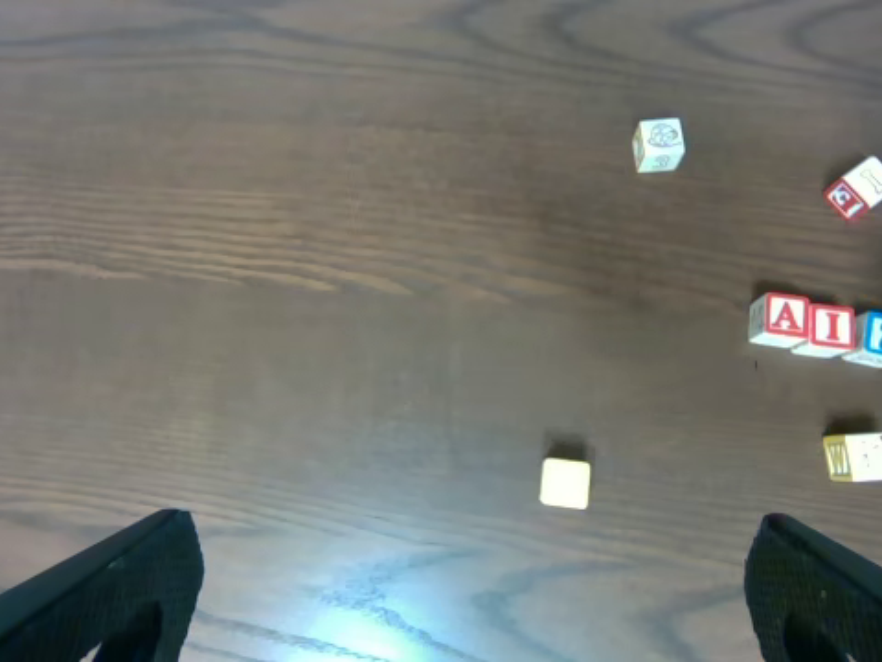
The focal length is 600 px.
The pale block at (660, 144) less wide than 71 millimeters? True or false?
True
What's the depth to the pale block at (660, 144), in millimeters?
444
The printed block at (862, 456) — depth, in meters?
0.384
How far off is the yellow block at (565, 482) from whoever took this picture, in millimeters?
393
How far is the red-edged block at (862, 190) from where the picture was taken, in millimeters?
427
